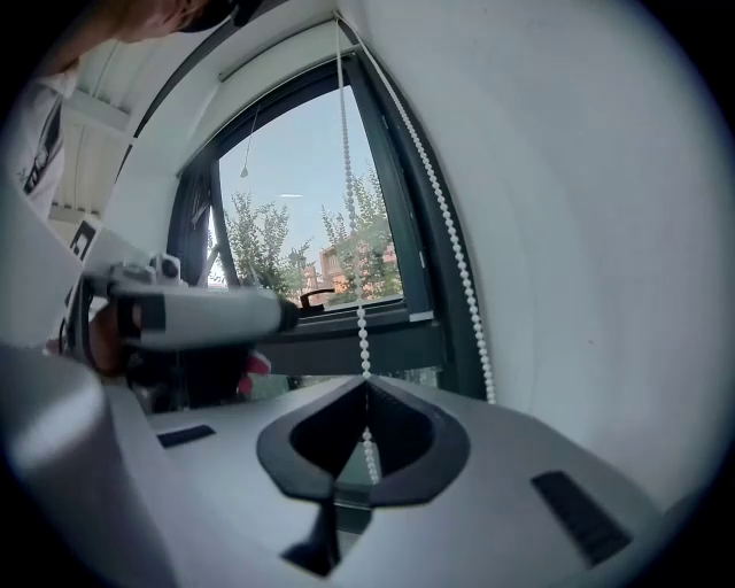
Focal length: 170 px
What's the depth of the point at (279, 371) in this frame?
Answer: I'd estimate 11.5in.
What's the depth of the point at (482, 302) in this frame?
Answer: I'd estimate 6.4in.
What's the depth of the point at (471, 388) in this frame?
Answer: I'd estimate 6.6in.
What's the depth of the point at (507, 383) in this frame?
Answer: I'd estimate 5.0in.
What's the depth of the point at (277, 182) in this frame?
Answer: I'd estimate 19.0in.
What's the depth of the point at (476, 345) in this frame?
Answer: I'd estimate 6.7in.
